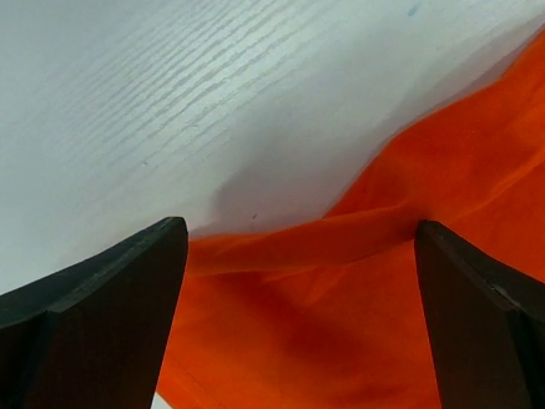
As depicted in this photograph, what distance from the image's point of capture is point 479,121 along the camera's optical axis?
14.7 centimetres

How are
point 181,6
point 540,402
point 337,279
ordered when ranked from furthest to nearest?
1. point 337,279
2. point 181,6
3. point 540,402

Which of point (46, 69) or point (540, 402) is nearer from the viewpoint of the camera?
point (540, 402)

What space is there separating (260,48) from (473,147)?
0.075 metres

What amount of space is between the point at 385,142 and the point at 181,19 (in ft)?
0.254

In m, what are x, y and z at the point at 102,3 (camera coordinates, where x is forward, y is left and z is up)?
(0.158, 0.054, 0.065)

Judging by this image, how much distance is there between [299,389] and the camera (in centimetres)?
18.6

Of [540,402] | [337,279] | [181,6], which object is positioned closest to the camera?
[540,402]

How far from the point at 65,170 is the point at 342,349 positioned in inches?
4.69

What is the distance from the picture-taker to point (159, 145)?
170 millimetres

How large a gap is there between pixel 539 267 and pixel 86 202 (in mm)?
162

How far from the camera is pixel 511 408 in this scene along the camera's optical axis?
7.5 cm

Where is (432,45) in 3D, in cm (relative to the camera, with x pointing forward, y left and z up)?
(14.8, -5.0, 5.0)

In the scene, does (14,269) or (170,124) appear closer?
(170,124)

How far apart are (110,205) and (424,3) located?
127 mm

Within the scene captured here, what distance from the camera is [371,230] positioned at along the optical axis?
0.161 metres

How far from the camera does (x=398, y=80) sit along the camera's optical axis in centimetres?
15.2

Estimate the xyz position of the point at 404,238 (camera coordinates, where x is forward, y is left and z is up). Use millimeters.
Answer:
(162, -44, -12)

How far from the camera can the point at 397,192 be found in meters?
0.157

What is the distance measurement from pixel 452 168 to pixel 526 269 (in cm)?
4.9

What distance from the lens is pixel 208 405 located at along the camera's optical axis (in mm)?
194

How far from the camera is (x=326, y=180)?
0.544 ft
